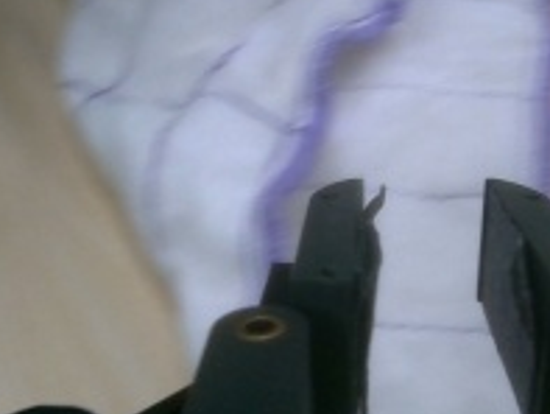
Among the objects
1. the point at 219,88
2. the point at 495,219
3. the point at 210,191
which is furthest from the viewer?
the point at 219,88

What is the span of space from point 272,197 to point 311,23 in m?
0.080

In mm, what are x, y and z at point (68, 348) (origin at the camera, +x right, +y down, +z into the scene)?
(-60, 42, 194)

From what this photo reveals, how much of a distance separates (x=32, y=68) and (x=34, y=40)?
0.052 ft

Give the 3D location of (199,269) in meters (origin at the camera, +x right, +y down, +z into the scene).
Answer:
(-0.023, 0.020, 0.198)

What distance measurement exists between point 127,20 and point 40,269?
11.1 cm

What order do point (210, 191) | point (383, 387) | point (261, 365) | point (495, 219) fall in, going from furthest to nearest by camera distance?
point (210, 191) > point (383, 387) > point (495, 219) > point (261, 365)

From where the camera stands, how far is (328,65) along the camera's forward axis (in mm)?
228

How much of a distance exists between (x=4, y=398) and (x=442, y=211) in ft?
0.465

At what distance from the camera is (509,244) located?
0.087 meters

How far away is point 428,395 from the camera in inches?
6.44

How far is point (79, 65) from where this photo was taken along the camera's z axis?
254 mm

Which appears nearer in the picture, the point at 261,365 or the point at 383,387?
the point at 261,365

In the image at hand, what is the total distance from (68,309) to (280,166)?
80 millimetres

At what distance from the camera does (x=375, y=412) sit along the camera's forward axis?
0.165m

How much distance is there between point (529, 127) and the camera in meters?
0.199

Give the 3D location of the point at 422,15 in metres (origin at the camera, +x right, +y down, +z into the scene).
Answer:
(0.059, -0.076, 0.233)

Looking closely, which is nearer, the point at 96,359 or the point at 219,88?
the point at 96,359

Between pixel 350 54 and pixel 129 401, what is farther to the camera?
pixel 350 54

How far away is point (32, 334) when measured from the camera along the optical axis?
199mm

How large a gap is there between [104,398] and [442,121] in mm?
138

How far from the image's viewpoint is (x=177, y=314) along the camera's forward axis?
0.192 m

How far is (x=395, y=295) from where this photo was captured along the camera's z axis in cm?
18.0
